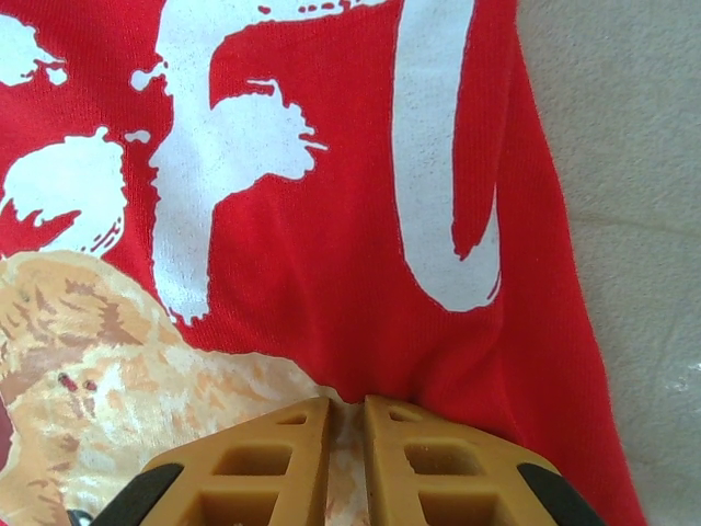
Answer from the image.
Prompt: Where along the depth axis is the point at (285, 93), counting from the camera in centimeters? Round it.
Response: 7

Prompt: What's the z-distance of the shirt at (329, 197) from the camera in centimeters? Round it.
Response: 7

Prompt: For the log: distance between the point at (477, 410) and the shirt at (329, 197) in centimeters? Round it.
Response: 5

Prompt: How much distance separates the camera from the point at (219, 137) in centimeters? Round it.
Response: 7

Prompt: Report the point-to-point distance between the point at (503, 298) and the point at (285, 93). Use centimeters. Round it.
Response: 5

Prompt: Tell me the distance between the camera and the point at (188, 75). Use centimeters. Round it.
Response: 7

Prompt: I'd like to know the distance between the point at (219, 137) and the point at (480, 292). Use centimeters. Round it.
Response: 5

